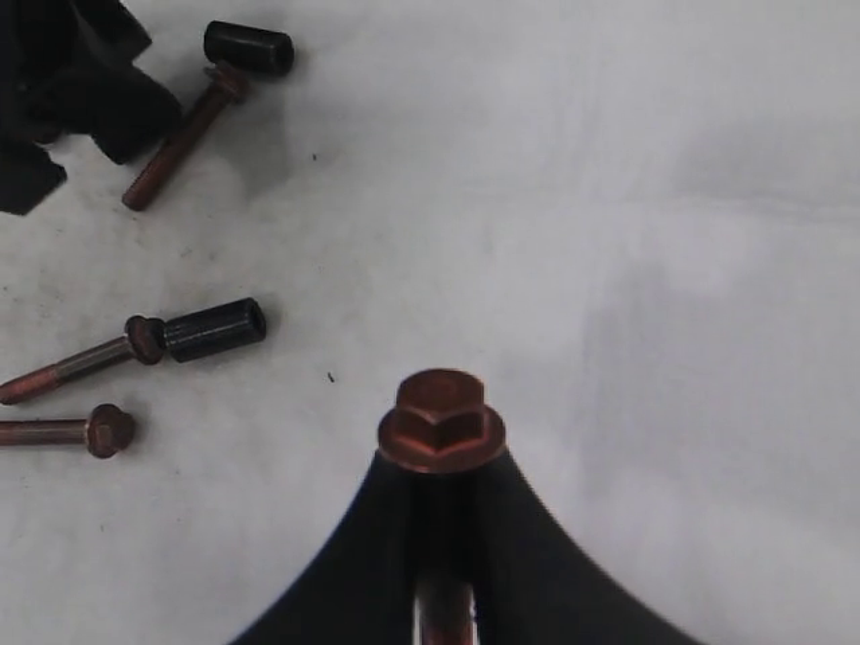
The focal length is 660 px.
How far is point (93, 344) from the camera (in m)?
0.269
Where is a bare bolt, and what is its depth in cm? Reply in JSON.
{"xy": [69, 432], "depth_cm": 25.0}
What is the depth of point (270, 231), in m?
0.270
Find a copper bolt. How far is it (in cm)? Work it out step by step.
Position in the image: (441, 419)
Edges: (442, 368), (442, 475)
Apparent size = 475 − 368 = 107 px
Real size ≈ 1.6 cm
Distance from the camera = focal length × real size / apparent size = 660 × 1.6 / 107 = 9.9 cm
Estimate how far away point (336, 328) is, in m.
0.258
